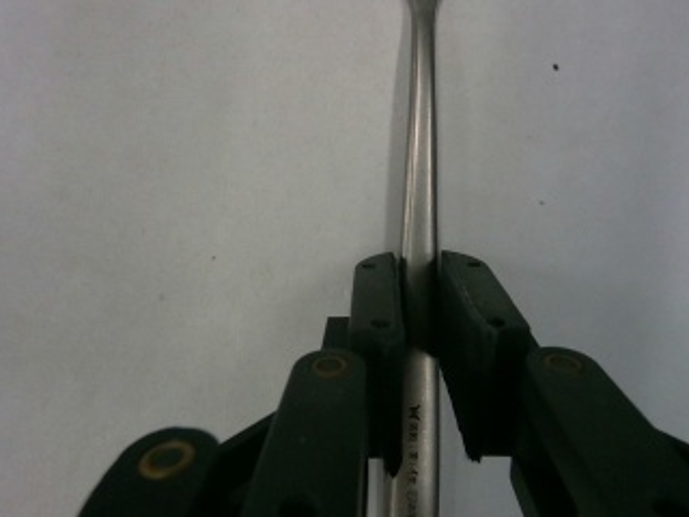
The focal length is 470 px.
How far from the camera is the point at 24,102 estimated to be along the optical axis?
0.362ft

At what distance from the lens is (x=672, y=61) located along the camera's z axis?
107mm

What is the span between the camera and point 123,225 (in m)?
0.111

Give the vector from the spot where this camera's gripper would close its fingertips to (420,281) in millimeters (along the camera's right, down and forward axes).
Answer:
(-2, -3, -17)

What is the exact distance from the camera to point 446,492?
110 millimetres

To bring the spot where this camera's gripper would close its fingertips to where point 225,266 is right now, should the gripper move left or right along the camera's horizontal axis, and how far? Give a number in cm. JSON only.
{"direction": "left", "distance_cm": 4.6}

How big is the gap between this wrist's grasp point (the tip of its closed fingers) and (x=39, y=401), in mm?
92

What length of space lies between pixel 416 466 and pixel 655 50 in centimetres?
11.1

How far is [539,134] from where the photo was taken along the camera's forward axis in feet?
0.355

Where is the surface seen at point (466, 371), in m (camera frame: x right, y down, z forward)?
(0.020, 0.018, 0.074)

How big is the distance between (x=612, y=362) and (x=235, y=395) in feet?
0.302

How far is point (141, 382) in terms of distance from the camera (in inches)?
4.43

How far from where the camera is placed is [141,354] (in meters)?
0.112

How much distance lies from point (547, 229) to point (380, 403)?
66mm

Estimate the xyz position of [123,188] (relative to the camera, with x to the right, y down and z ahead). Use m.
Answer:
(-0.050, -0.016, 0.111)

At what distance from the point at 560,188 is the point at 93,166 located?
109 millimetres

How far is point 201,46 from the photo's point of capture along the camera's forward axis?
10.9 centimetres

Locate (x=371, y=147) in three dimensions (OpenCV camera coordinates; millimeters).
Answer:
(6, -26, 109)

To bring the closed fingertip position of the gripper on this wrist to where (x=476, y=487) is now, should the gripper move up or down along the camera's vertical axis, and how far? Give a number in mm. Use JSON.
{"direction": "down", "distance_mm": 47}

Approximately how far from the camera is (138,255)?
0.111 metres

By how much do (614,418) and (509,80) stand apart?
0.082m

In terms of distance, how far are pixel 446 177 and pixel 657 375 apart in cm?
7.2

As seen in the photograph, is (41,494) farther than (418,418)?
Yes
